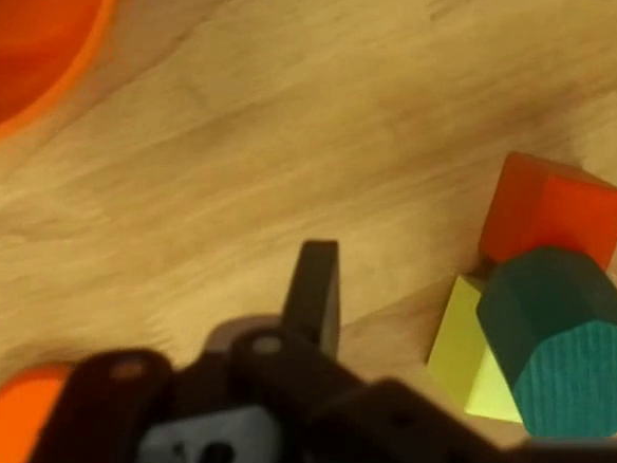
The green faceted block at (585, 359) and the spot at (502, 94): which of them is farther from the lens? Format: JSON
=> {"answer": "spot at (502, 94)"}
